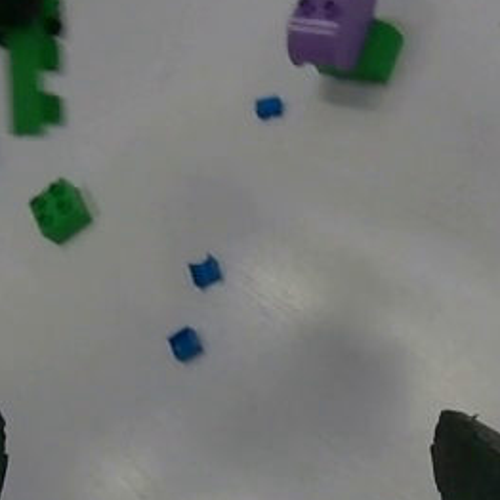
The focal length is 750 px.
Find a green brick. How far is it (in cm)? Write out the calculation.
Pixel: (60, 210)
Edges: (38, 228), (81, 196)
Span in pixels = √((81 - 38)² + (228 - 196)²) = 54 px
Physical span ≈ 3.6 cm
Distance = focal length × physical span / span in pixels = 750 × 3.6 / 54 = 50.0 cm
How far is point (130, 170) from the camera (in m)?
0.520
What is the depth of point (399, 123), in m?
0.450
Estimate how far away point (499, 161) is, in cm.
41.9
